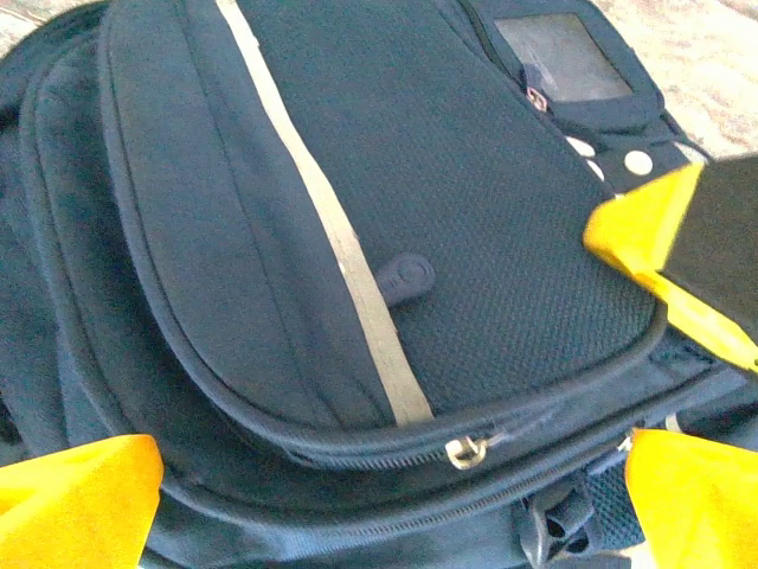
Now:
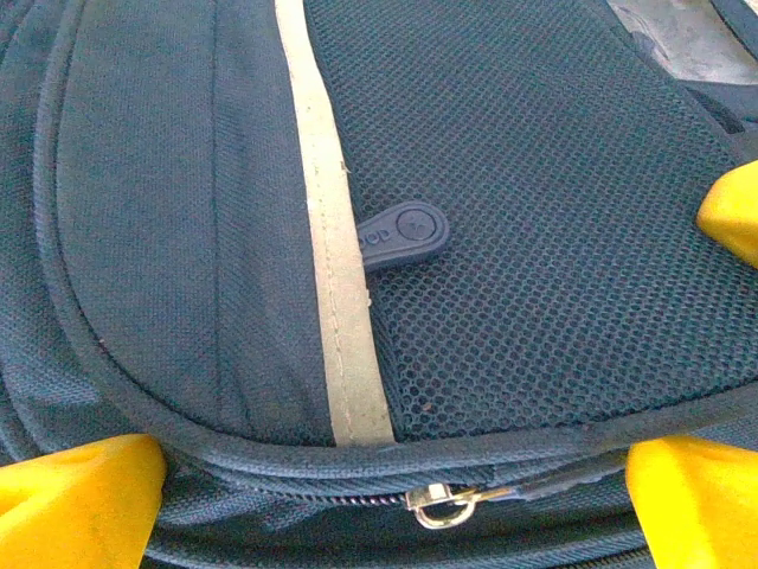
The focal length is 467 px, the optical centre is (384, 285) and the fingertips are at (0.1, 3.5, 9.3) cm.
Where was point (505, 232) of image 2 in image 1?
[467, 267]
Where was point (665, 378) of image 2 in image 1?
[578, 353]
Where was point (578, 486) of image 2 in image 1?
[540, 424]
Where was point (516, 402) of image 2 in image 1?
[497, 381]
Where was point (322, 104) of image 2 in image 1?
[327, 188]
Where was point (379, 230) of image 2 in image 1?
[389, 278]
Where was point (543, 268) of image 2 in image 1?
[496, 290]
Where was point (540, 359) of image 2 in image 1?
[506, 352]
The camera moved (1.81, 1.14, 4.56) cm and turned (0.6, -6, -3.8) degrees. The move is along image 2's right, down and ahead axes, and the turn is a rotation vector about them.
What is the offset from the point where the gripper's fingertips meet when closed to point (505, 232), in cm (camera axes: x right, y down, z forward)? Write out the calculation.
Same point in image 1: (467, 267)
Lens distortion: small
Without the rotation = (467, 267) rotated by (-0.6, 6, 3.8) degrees = (519, 279)
Disparity in y = 279 - 232 = 47 px
Pixels from centre = 279 - 285 = -6 px
Depth = (focal length · move down - pixels from centre · move ahead) / disparity = (467 · 1.14 - (-6) · 4.56) / 47 = (532.38 - (-27.36)) / 47 = 559.74 / 47 = 11.9 cm
Right of the camera = (x - centre x) · depth / focal length = (505 - 384) · 11.9 / 467 = 3.1 cm
Down from the camera = (y - centre y) · depth / focal length = (232 - 285) · 11.9 / 467 = -1.4 cm
Offset = (right, down, depth) - fingertips = (3.1, -1.4, 11.9) - (0.1, 3.5, 9.3) = (3.0, -4.9, 2.6) cm
If I closed now, would that point be between the fingertips? no
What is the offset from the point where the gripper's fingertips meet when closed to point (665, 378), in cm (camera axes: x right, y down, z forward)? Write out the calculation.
Same point in image 1: (578, 353)
Lens distortion: small
Without the rotation = (578, 353) rotated by (-0.6, 6, 3.8) degrees = (633, 377)
Disparity in x = 633 - 665 = -32 px
Pixels from centre = 633 - 384 = 249 px
Depth = (focal length · move right - pixels from centre · move ahead) / disparity = (467 · 1.81 - 249 · 4.56) / (-32) = (845.27 - 1135.44) / (-32) = -290.17 / (-32) = 9.1 cm
Right of the camera = (x - centre x) · depth / focal length = (665 - 384) · 9.1 / 467 = 5.5 cm
Down from the camera = (y - centre y) · depth / focal length = (378 - 285) · 9.1 / 467 = 1.8 cm
Offset = (right, down, depth) - fingertips = (5.5, 1.8, 9.1) - (0.1, 3.5, 9.3) = (5.4, -1.7, -0.2) cm
If I closed now, would that point be between the fingertips? no
